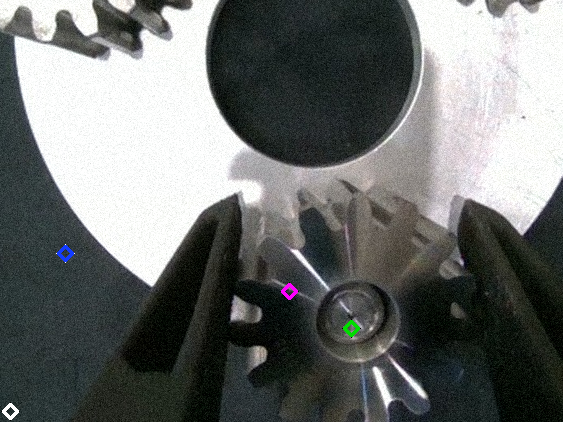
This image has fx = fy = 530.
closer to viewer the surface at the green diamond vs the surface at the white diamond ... surface at the green diamond
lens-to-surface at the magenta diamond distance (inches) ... 4
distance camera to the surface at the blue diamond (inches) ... 6
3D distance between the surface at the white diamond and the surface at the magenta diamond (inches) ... 4
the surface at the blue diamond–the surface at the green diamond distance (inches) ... 3
